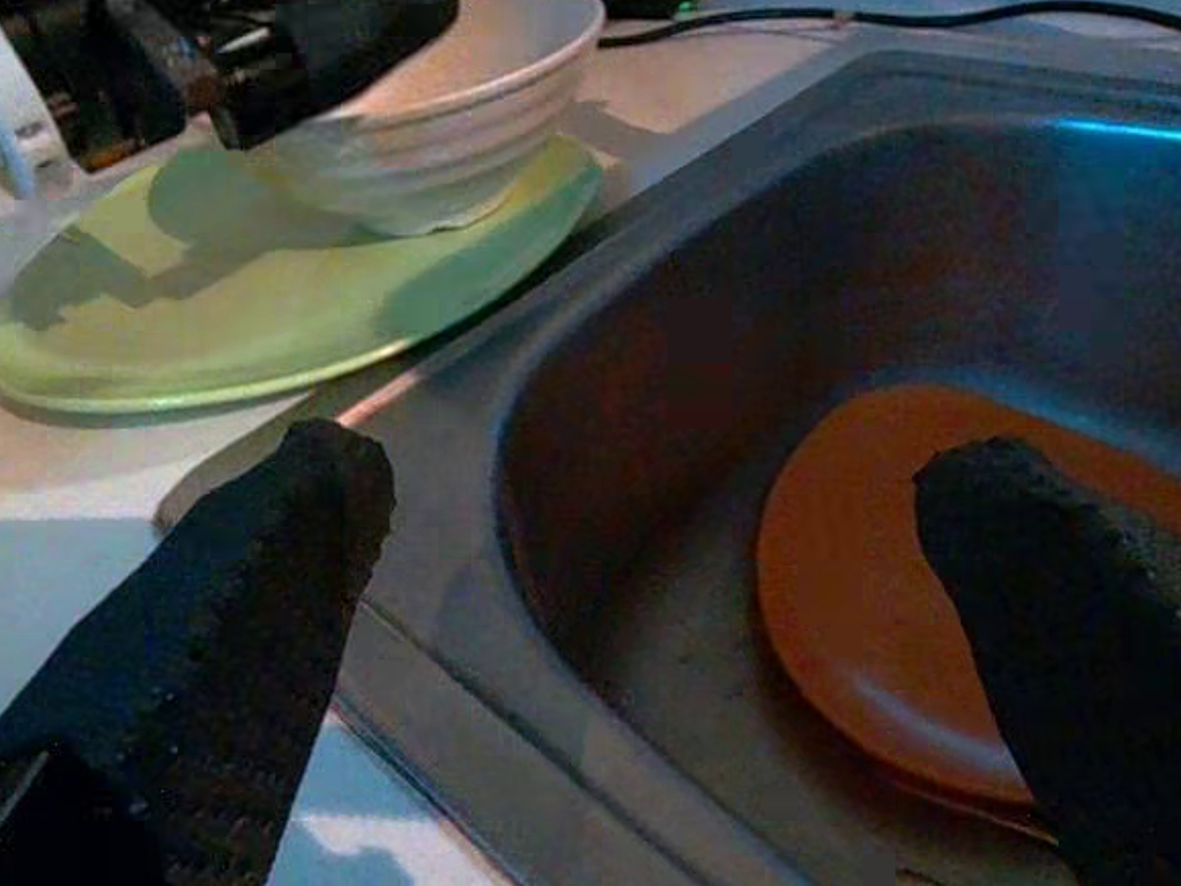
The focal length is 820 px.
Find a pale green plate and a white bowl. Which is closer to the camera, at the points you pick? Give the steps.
Pale green plate: pixel (200, 288), depth: about 30.9 cm
White bowl: pixel (423, 152), depth: about 27.0 cm
Comparison: 27.0 < 30.9
Answer: white bowl
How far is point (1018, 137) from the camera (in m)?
0.36
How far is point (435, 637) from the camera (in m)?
0.18
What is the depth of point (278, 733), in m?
0.07
